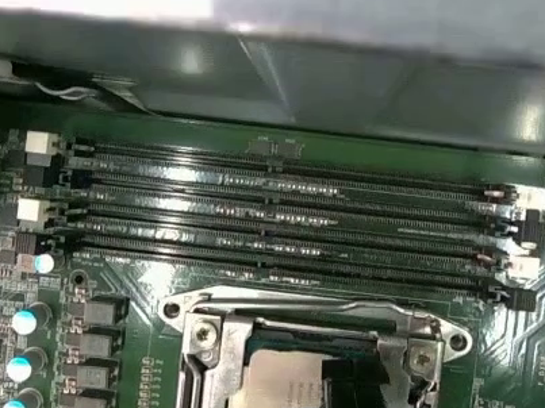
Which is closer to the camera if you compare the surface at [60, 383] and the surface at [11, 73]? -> The surface at [11, 73]
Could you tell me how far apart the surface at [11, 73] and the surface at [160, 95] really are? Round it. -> Approximately 4 cm
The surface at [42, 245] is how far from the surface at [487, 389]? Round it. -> Approximately 15 cm
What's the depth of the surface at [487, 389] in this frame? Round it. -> Approximately 17 cm
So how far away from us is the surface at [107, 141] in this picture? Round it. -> Approximately 18 cm
